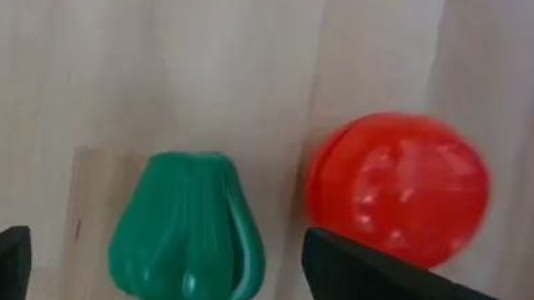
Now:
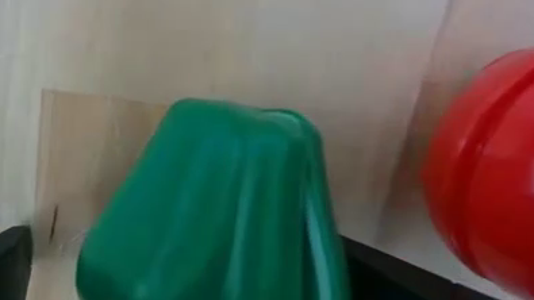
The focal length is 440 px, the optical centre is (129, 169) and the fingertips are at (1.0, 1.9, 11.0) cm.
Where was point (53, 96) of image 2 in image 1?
[80, 151]
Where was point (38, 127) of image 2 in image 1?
[70, 170]
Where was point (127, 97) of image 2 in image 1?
[126, 150]
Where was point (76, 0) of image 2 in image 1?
[94, 96]
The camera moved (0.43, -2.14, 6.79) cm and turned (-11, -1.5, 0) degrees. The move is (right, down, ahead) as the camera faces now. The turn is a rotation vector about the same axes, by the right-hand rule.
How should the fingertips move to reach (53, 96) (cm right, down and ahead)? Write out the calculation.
Match in image 1: (80, 151)
Lens distortion: small
Without the rotation = (80, 151) rotated by (11, 1.5, 0) degrees = (91, 65)
Disparity in x = 91 - 53 = 38 px
Pixels from centre = 91 - 129 = -38 px
Depth = (focal length * move right - pixels from centre * move ahead) / disparity = (440 * 0.43 - (-38) * 6.79) / 38 = (189.2 - (-258.02)) / 38 = 447.22 / 38 = 11.8 cm
Right of the camera = (x - centre x) * depth / focal length = (53 - 129) * 11.8 / 440 = -2.0 cm
Down from the camera = (y - centre y) * depth / focal length = (96 - 169) * 11.8 / 440 = -2.0 cm
From the fingertips = (right, down, depth) - fingertips = (-2.0, -2.0, 11.8) - (1.0, 1.9, 11.0) = (-3.0, -3.9, 0.8) cm
Would the fingertips close on that exact spot? no
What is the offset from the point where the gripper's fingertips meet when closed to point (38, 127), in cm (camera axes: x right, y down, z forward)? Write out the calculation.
Match in image 1: (70, 170)
Lens distortion: small
Without the rotation = (70, 170) rotated by (11, 1.5, 0) degrees = (81, 85)
Disparity in x = 81 - 38 = 43 px
Pixels from centre = 81 - 129 = -48 px
Depth = (focal length * move right - pixels from centre * move ahead) / disparity = (440 * 0.43 - (-48) * 6.79) / 43 = (189.2 - (-325.92)) / 43 = 515.12 / 43 = 12.0 cm
Right of the camera = (x - centre x) * depth / focal length = (38 - 129) * 12.0 / 440 = -2.5 cm
Down from the camera = (y - centre y) * depth / focal length = (127 - 169) * 12.0 / 440 = -1.1 cm
From the fingertips = (right, down, depth) - fingertips = (-2.5, -1.1, 12.0) - (1.0, 1.9, 11.0) = (-3.5, -3.0, 1.0) cm
Would the fingertips close on that exact spot? no
